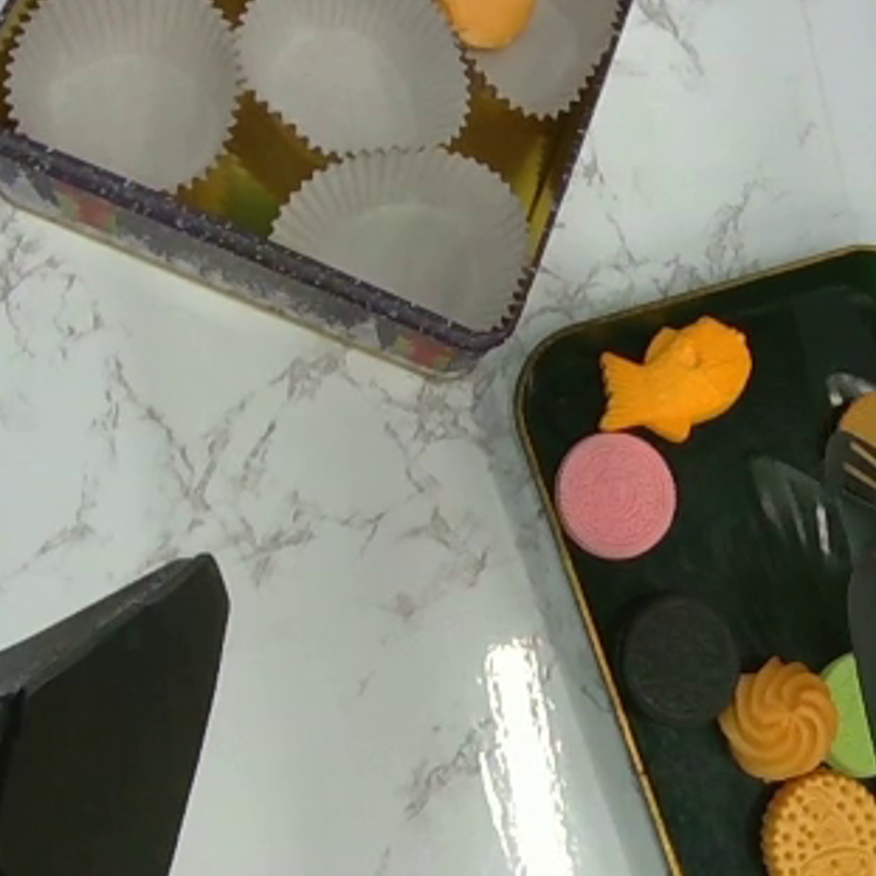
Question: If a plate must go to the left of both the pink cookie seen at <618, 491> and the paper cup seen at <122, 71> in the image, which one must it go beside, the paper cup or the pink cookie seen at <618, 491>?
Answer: The paper cup.

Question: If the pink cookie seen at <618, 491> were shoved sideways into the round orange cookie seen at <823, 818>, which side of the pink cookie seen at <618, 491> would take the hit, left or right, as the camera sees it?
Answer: Right.

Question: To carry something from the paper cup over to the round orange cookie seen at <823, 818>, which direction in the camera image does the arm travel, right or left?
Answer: Right.

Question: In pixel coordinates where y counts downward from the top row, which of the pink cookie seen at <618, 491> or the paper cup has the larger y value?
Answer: The pink cookie.

